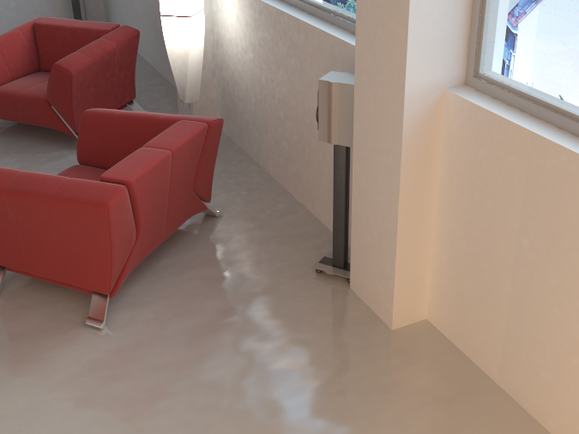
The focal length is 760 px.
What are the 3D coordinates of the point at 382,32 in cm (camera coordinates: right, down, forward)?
(39, -78, 321)

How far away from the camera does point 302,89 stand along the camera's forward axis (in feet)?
14.7

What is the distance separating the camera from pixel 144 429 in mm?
3202

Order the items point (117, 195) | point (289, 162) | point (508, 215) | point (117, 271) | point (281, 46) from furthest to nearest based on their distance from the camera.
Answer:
point (289, 162)
point (281, 46)
point (117, 271)
point (117, 195)
point (508, 215)

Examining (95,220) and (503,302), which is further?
(95,220)

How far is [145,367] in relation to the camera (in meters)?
3.54

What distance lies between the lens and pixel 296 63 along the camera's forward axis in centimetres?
449

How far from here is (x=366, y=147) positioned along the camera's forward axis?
3.57 metres

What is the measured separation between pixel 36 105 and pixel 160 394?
310 centimetres

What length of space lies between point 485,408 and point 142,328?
1.64 m

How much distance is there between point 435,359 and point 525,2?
163cm

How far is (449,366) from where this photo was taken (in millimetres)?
3541

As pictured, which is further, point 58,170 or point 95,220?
point 58,170

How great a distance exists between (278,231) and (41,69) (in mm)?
2943

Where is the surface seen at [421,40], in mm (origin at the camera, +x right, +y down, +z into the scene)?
(532, -712, 3092)

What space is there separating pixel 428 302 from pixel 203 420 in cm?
126

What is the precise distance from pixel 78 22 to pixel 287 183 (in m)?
2.52

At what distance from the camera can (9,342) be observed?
3700 mm

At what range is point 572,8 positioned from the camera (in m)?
2.70

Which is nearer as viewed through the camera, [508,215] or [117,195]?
[508,215]

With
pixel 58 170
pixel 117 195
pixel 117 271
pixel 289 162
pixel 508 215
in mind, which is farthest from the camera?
pixel 58 170

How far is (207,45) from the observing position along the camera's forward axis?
224 inches

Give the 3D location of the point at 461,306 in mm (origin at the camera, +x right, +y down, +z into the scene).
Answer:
(778, 404, 3543)
